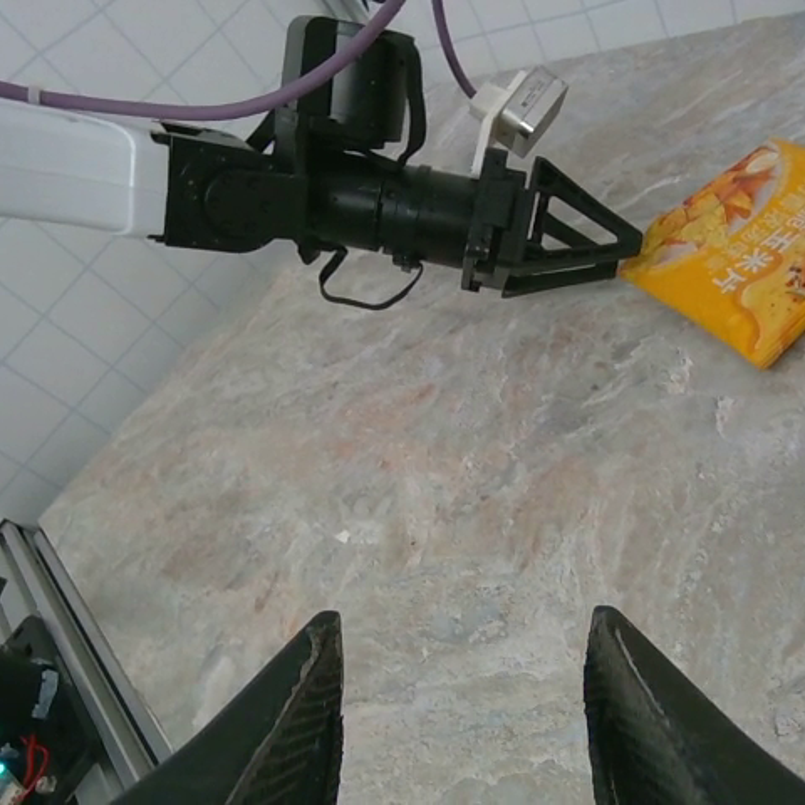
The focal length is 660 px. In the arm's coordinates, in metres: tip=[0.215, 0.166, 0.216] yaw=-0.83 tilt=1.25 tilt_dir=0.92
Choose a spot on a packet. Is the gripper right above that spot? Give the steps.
Packet: at (760, 250)
Going straight down, the gripper lands: below the picture
Gap right in the picture ≈ 0.087 m
Gap up in the picture ≈ 0.273 m
Picture right, in the arm's axes = (cos(yaw), sin(yaw)) = (cos(-0.83), sin(-0.83)) = (0.675, -0.738)
Picture up, in the arm's axes = (-sin(yaw), cos(yaw)) = (0.738, 0.675)
Move = gap right × picture right + gap up × picture up = 0.087 × (0.675, -0.738) + 0.273 × (0.738, 0.675) = (0.260, 0.120) m
Goal = tip + move = (0.215, 0.166) + (0.260, 0.120) = (0.475, 0.286) m
Length of the move = √(0.260² + 0.120²) = 0.286 m
Lined up (within 0.02 m)? 0.286 ≥ 0.02, so no
